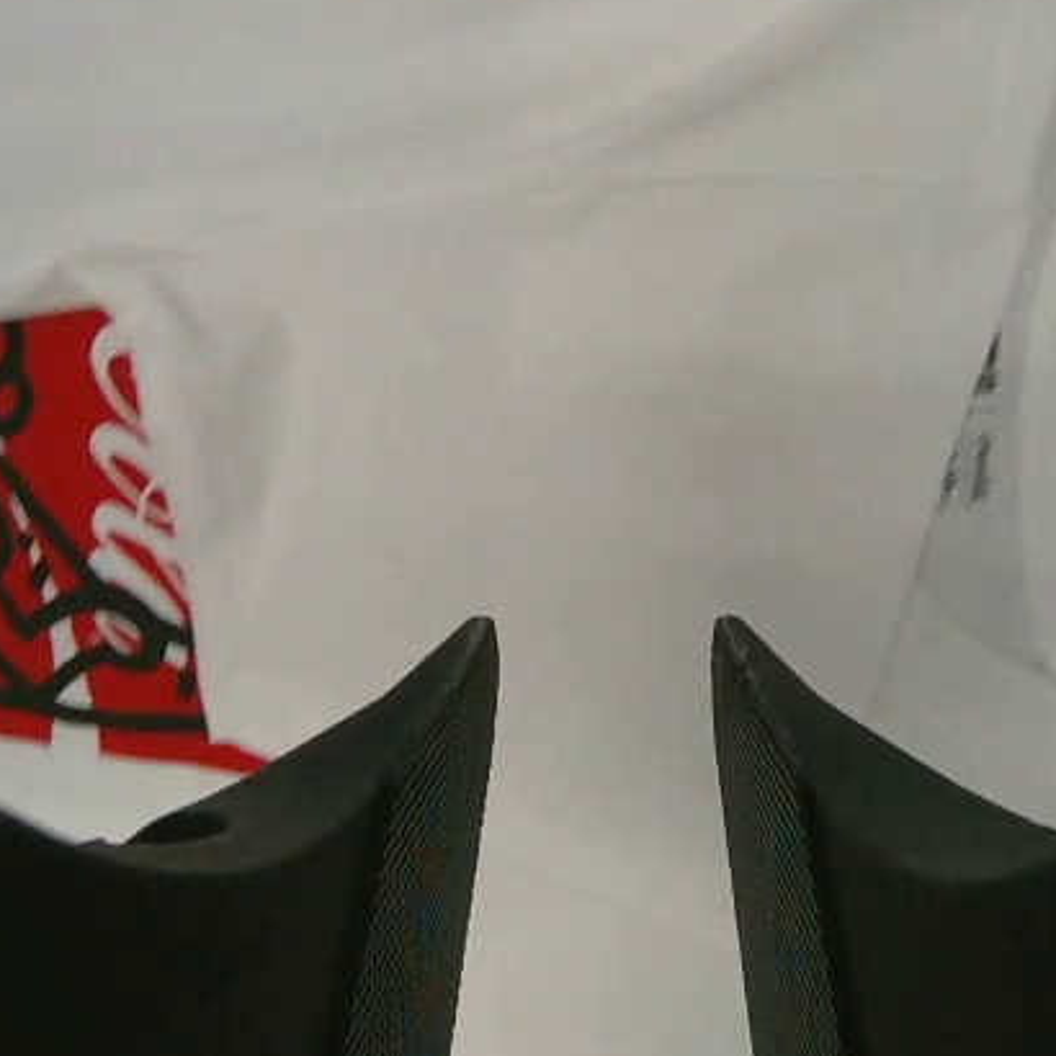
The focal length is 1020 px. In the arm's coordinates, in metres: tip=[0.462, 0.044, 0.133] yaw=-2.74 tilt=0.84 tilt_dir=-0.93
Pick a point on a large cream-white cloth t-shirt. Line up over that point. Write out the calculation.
Large cream-white cloth t-shirt: pixel (549, 253)
Spot straight below the gripper: (725, 556)
Offset right in the picture ≈ -0.048 m
Offset up in the picture ≈ 0.080 m
Picture right, in the arm's axes = (cos(yaw), sin(yaw)) = (cos(-2.74), sin(-2.74)) = (-0.920, -0.391)
Picture up, in the arm's axes = (-sin(yaw), cos(yaw)) = (0.391, -0.920)
Move = offset right · picture right + offset up · picture up = -0.048 · (-0.920, -0.391) + 0.080 · (0.391, -0.920) = (0.075, -0.055) m
Target = tip + move = (0.462, 0.044) + (0.075, -0.055) = (0.537, -0.011) m
Distance to move = √(0.075² + (-0.055)²) = 0.093 m
Lined up before the move (within 0.02 m)? 0.093 ≥ 0.02, so no
